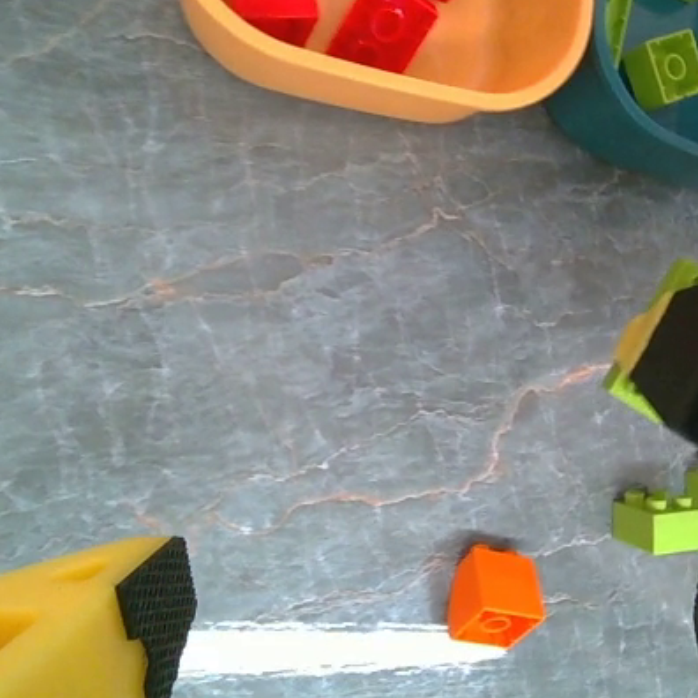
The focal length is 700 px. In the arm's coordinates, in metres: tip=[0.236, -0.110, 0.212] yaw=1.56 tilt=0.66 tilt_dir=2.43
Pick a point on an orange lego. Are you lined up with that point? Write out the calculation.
Orange lego: at (497, 607)
Spot straight below the gripper: (222, 422)
Gap right in the picture: about 0.106 m
Gap up in the picture: about -0.082 m
Picture right, in the arm's axes = (cos(yaw), sin(yaw)) = (cos(1.56), sin(1.56)) = (0.011, 1.000)
Picture up, in the arm's axes = (-sin(yaw), cos(yaw)) = (-1.000, 0.011)
Move = gap right * picture right + gap up * picture up = 0.106 * (0.011, 1.000) + (-0.082) * (-1.000, 0.011) = (0.083, 0.105) m
Goal = tip + move = (0.236, -0.110) + (0.083, 0.105) = (0.319, -0.005) m
Distance to move = sqrt(0.083^2 + 0.105^2) = 0.134 m
Lined up (within 0.02 m)? 0.134 >= 0.02, so no
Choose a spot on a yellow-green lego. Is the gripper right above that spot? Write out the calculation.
Yellow-green lego: at (661, 524)
Spot straight below the gripper: (222, 422)
Gap right in the picture: about 0.195 m
Gap up in the picture: about -0.058 m
Picture right, in the arm's axes = (cos(yaw), sin(yaw)) = (cos(1.56), sin(1.56)) = (0.011, 1.000)
Picture up, in the arm's axes = (-sin(yaw), cos(yaw)) = (-1.000, 0.011)
Move = gap right * picture right + gap up * picture up = 0.195 * (0.011, 1.000) + (-0.058) * (-1.000, 0.011) = (0.060, 0.194) m
Goal = tip + move = (0.236, -0.110) + (0.060, 0.194) = (0.296, 0.084) m
Distance to move = sqrt(0.060^2 + 0.194^2) = 0.203 m
Lined up (within 0.02 m)? 0.203 >= 0.02, so no
